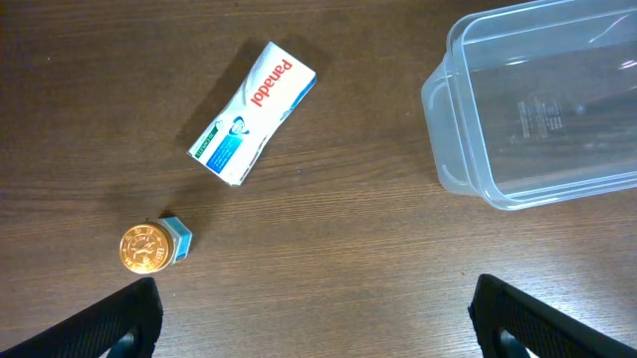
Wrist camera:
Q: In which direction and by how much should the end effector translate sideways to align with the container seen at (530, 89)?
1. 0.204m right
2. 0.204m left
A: 1
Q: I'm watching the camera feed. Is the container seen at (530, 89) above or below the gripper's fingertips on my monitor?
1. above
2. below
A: 1
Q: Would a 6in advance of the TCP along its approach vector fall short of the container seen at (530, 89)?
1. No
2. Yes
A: 2
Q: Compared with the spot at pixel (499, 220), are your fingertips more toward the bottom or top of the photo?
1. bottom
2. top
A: 1
